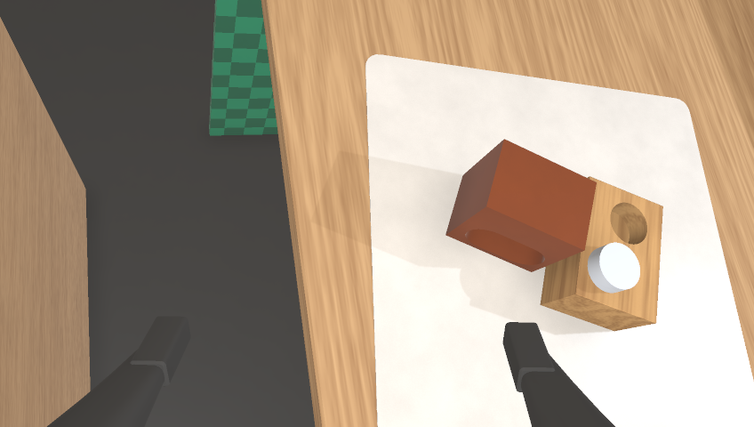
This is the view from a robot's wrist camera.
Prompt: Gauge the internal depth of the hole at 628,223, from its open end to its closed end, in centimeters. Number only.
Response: 2

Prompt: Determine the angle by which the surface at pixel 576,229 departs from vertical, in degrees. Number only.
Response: 90

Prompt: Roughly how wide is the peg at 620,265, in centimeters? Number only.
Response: 4

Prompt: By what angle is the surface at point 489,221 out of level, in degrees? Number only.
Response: 90

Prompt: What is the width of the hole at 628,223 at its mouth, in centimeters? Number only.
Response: 4

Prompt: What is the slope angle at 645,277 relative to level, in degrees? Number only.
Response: 0

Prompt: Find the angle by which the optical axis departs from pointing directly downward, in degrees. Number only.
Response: 25

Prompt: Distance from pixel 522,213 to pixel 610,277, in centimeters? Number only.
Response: 9

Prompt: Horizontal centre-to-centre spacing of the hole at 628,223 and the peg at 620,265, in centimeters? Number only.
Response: 5

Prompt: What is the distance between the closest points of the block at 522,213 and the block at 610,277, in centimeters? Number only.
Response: 1

